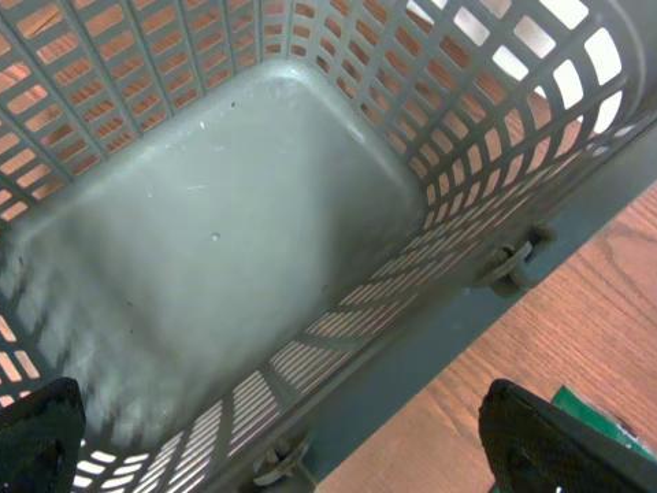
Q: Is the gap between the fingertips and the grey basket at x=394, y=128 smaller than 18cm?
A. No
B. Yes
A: A.
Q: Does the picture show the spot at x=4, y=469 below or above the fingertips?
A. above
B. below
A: B.
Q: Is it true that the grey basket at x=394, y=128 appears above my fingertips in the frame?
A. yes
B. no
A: A.
